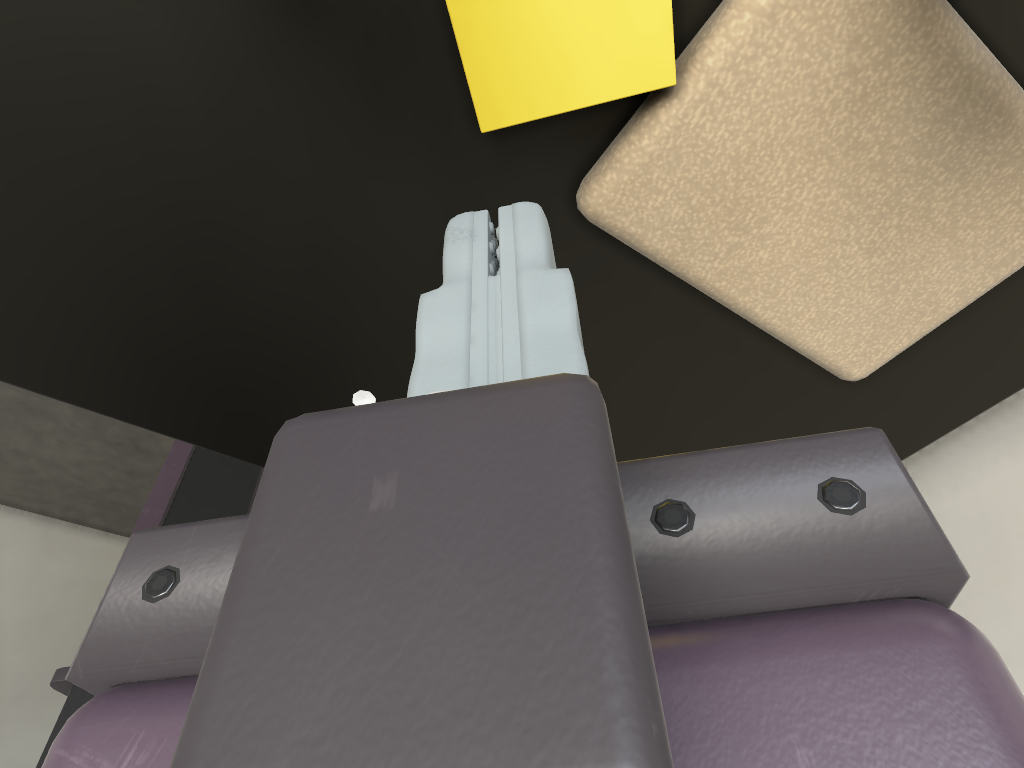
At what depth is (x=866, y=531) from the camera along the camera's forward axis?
0.063m

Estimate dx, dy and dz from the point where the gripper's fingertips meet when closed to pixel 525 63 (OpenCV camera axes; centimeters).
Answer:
(0.7, -9.1, 8.5)

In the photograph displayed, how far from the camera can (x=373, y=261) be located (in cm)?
33.1

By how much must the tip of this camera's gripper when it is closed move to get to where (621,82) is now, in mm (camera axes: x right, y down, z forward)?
(45, -87, 91)

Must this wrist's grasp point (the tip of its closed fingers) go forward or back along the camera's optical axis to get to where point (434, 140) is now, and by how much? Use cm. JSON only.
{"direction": "forward", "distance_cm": 13.2}

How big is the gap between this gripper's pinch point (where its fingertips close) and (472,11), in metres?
0.127

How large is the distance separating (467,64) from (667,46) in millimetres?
76

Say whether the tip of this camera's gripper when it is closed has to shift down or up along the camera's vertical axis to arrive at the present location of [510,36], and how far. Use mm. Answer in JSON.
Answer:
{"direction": "up", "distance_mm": 98}

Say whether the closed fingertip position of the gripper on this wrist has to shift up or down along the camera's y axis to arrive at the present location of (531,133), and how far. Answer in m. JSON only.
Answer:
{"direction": "up", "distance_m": 0.083}

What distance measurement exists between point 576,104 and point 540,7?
38 mm

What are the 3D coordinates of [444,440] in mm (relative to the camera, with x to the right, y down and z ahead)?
(-6, 5, 53)

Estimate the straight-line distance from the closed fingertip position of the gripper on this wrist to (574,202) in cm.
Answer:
17.0

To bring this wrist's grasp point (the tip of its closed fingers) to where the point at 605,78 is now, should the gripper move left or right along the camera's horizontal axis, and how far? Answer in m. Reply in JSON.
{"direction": "right", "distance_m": 0.038}

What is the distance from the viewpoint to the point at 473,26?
0.756 ft

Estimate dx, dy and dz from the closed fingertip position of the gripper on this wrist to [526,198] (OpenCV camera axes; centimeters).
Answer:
(0.9, -6.0, 15.4)

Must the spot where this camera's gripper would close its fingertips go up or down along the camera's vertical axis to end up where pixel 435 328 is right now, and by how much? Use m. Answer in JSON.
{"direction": "down", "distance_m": 0.021}

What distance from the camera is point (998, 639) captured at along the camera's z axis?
0.414 meters

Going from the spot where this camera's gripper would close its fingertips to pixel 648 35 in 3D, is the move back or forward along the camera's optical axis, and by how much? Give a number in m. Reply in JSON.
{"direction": "forward", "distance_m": 0.080}

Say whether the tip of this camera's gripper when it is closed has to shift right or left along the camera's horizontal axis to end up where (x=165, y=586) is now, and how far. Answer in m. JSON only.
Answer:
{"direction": "left", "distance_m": 0.040}

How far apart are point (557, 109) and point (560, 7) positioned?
3.6 centimetres
